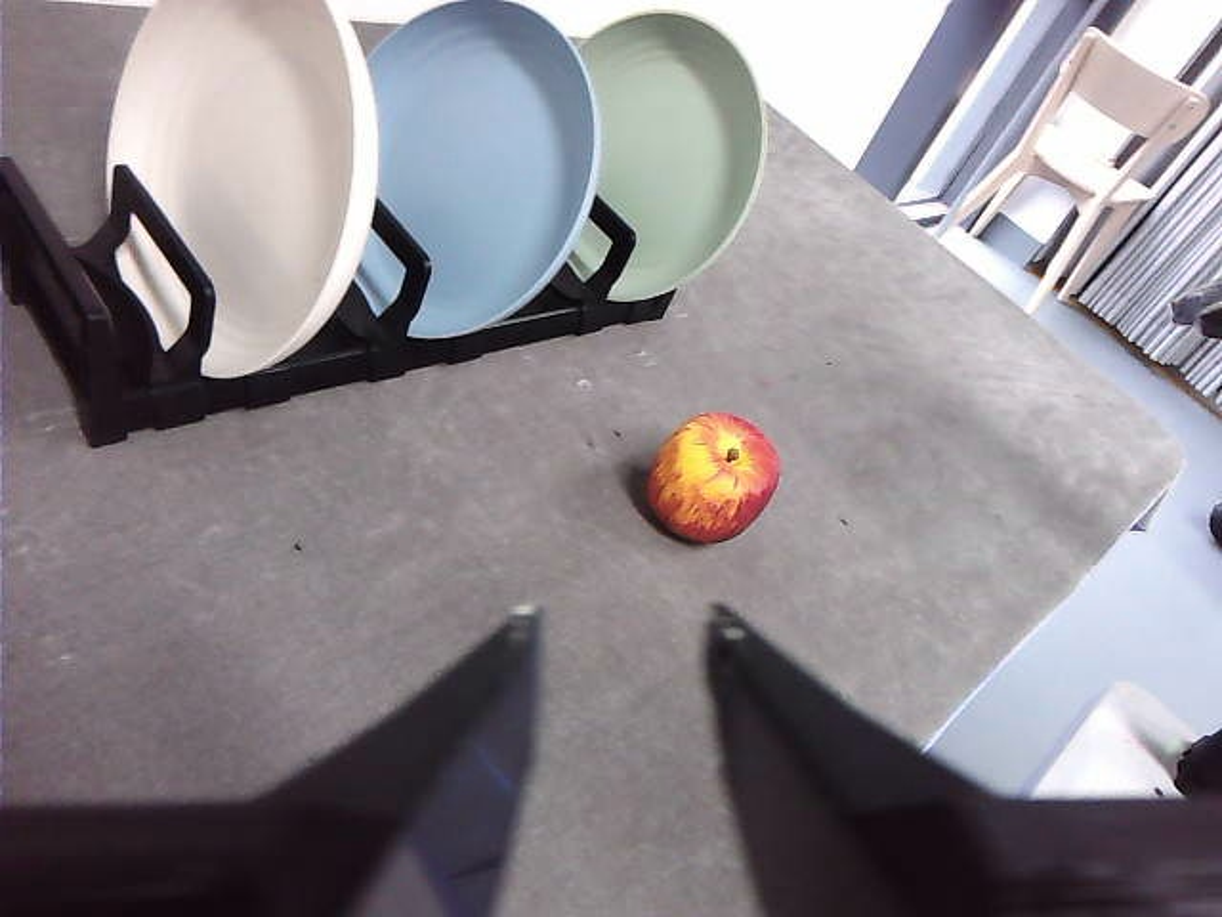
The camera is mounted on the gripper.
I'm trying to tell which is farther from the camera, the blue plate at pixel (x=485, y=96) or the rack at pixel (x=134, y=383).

That's the blue plate.

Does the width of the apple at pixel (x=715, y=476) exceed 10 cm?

No.

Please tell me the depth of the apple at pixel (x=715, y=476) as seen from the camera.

47.1 cm from the camera.

